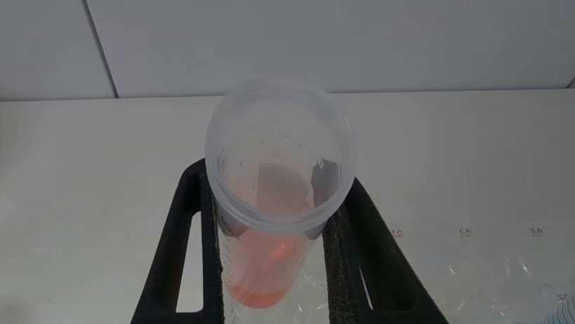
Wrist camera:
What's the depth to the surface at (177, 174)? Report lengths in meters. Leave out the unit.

0.355

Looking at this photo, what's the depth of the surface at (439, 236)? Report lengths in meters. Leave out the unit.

0.334

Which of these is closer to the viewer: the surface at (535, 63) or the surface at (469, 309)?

surface at (469, 309)

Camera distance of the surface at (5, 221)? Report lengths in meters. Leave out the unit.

0.319

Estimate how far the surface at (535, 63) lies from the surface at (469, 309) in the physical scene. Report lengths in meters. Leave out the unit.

0.226

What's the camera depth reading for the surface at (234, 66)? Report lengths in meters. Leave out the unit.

0.386

